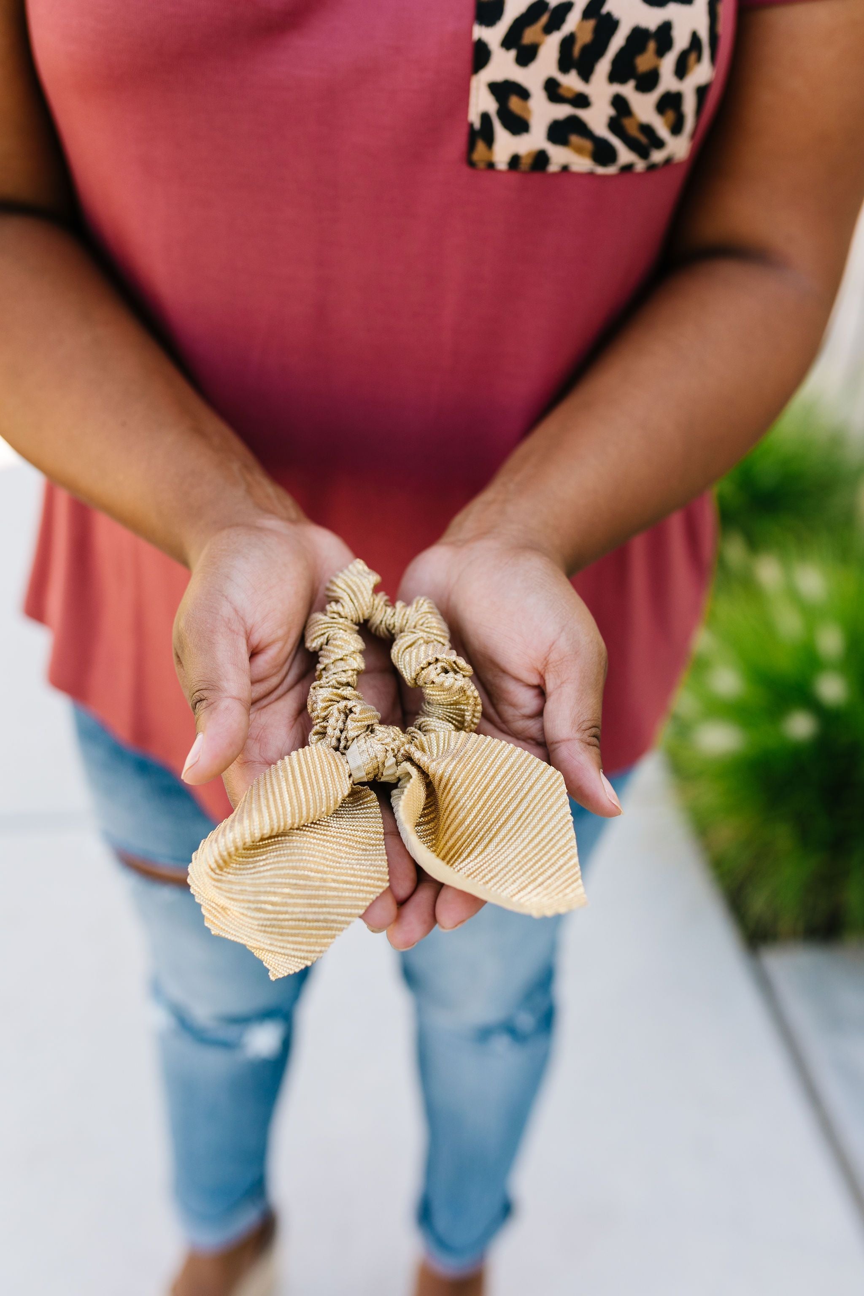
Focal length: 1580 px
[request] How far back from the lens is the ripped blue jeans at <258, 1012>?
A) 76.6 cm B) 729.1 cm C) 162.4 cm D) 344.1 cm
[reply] C) 162.4 cm
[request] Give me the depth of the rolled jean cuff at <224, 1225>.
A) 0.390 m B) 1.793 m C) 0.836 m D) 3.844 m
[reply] B) 1.793 m
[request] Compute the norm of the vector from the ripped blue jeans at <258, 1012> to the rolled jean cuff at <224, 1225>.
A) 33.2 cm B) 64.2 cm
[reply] A) 33.2 cm
